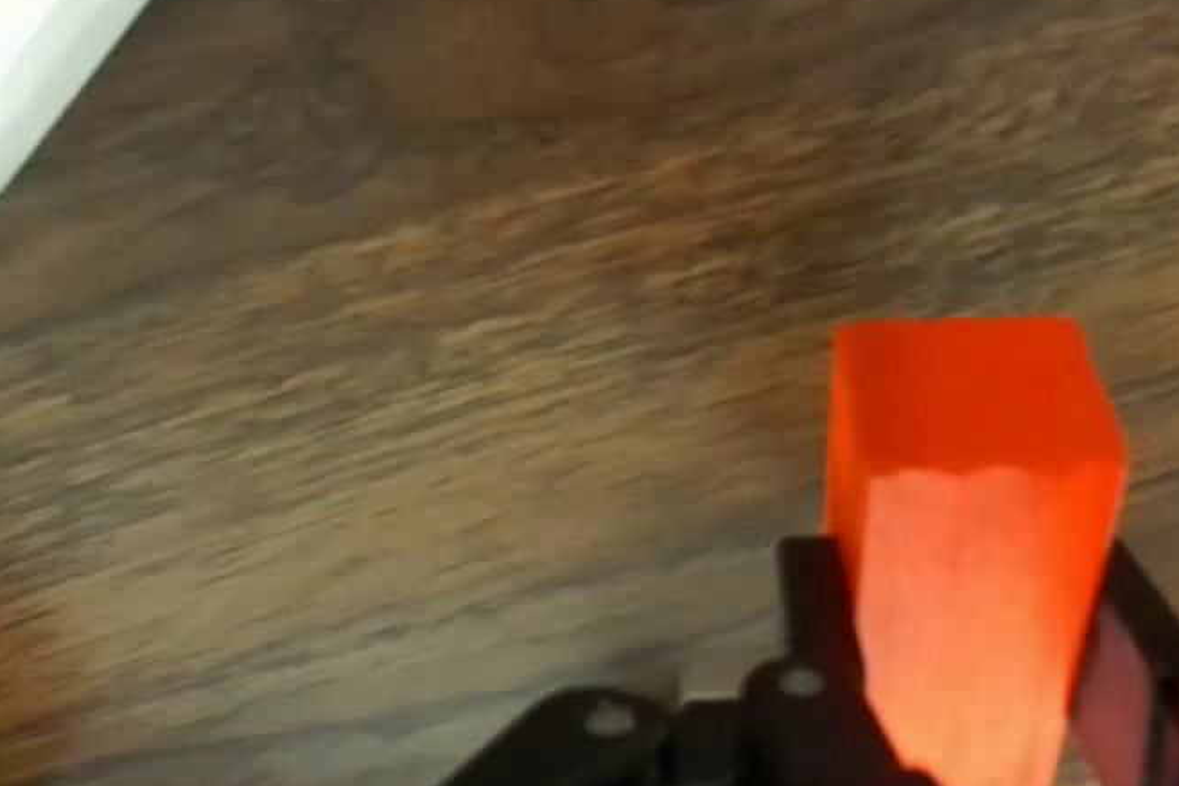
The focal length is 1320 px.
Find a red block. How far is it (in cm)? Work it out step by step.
Position in the image: (978, 449)
Endpoints: (846, 563), (1102, 563)
Size in the image = 1102 - 846 = 256 px
Real size ≈ 2.9 cm
Depth = focal length * real size / size in the image = 1320 * 2.9 / 256 = 15.0 cm
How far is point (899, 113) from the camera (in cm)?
19.1
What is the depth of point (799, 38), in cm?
18.4
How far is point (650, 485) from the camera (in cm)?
21.4
